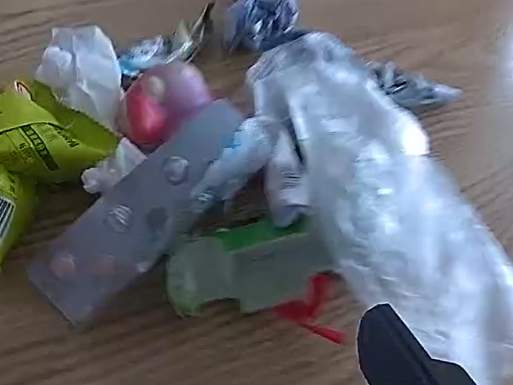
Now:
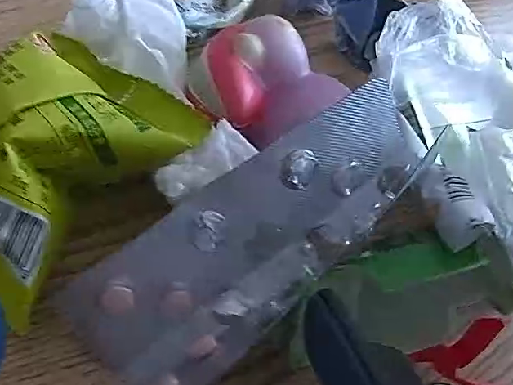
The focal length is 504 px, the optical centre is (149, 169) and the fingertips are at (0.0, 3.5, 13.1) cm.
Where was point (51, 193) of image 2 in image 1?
[17, 186]
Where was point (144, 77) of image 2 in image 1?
[82, 110]
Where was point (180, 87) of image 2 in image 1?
[108, 116]
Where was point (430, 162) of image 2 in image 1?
[269, 162]
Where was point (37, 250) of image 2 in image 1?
[5, 221]
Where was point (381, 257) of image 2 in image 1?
[232, 232]
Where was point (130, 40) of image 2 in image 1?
[76, 85]
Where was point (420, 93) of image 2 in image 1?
[302, 110]
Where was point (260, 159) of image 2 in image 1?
[145, 165]
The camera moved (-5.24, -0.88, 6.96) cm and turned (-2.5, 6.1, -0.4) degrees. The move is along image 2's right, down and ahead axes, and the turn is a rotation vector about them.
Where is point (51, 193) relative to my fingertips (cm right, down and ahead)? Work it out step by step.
Same point in image 1: (17, 186)
Lens distortion: small
Without the rotation = (17, 186) rotated by (2.5, -6.1, 0.4) degrees = (-42, 163)
Shift in x = -42 - 51 = -93 px
Pixels from centre = -42 - 149 = -191 px
Depth = (focal length * move right - pixels from centre * move ahead) / shift = (504 * (-5.24) - (-191) * 6.96) / (-93) = (-2640.96 - (-1329.36)) / (-93) = -1311.6 / (-93) = 14.1 cm
Right of the camera = (x - centre x) * depth / focal length = (51 - 149) * 14.1 / 504 = -2.7 cm
Down from the camera = (y - centre y) * depth / focal length = (193 - 169) * 14.1 / 504 = 0.7 cm
From the fingertips = (right, down, depth) - fingertips = (-2.7, 0.7, 14.1) - (0.0, 3.5, 13.1) = (-2.7, -2.8, 1.0) cm
Between the fingers? no
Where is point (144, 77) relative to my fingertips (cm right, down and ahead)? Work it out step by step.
Same point in image 1: (82, 110)
Lens distortion: small
Without the rotation = (82, 110) rotated by (2.5, -6.1, 0.4) degrees = (26, 85)
Shift in x = 26 - 144 = -118 px
Pixels from centre = 26 - 149 = -123 px
Depth = (focal length * move right - pixels from centre * move ahead) / shift = (504 * (-5.24) - (-123) * 6.96) / (-118) = (-2640.96 - (-856.08)) / (-118) = -1784.88 / (-118) = 15.1 cm
Right of the camera = (x - centre x) * depth / focal length = (144 - 149) * 15.1 / 504 = -0.1 cm
Down from the camera = (y - centre y) * depth / focal length = (77 - 169) * 15.1 / 504 = -2.8 cm
From the fingertips = (right, down, depth) - fingertips = (-0.1, -2.8, 15.1) - (0.0, 3.5, 13.1) = (-0.1, -6.3, 2.0) cm
Between the fingers? no
